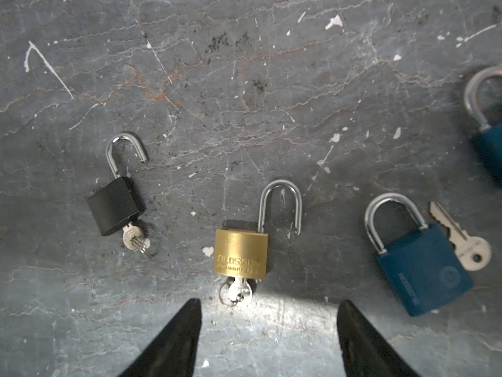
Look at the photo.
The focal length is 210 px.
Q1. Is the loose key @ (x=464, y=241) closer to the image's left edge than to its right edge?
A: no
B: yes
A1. A

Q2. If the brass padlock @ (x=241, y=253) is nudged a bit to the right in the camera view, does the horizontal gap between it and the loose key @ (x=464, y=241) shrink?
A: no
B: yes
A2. B

